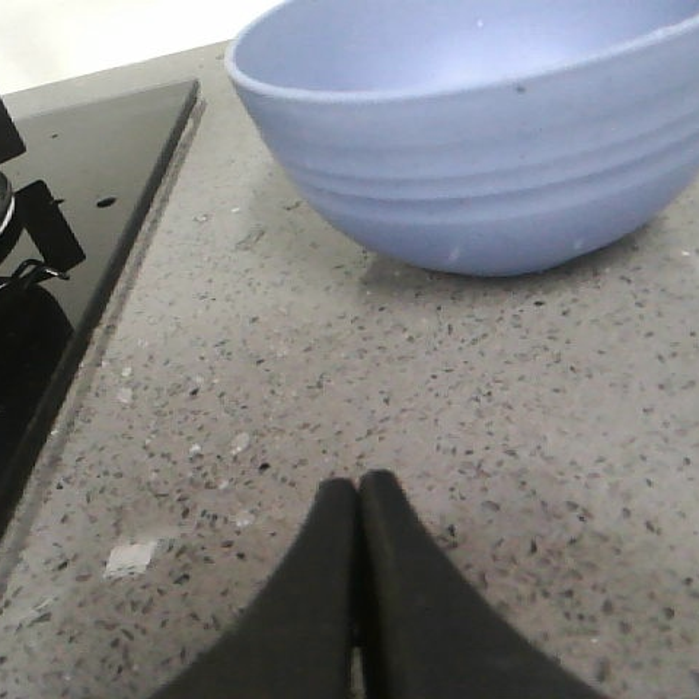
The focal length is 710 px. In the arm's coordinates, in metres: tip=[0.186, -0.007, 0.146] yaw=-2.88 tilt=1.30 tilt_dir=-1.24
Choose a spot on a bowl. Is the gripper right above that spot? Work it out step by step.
Bowl: at (501, 131)
Spot straight below the gripper: (404, 631)
Gap right in the image ≈ 0.039 m
Gap up in the image ≈ 0.067 m
Image right, in the arm's axes = (cos(yaw), sin(yaw)) = (cos(-2.88), sin(-2.88)) = (-0.966, -0.259)
Image up, in the arm's axes = (-sin(yaw), cos(yaw)) = (0.259, -0.966)
Move = gap right × image right + gap up × image up = 0.039 × (-0.966, -0.259) + 0.067 × (0.259, -0.966) = (-0.020, -0.075) m
Target = tip + move = (0.186, -0.007) + (-0.020, -0.075) = (0.166, -0.082) m
Length of the move = √((-0.020)² + (-0.075)²) = 0.078 m
Lined up (within 0.02 m)? 0.078 ≥ 0.02, so no
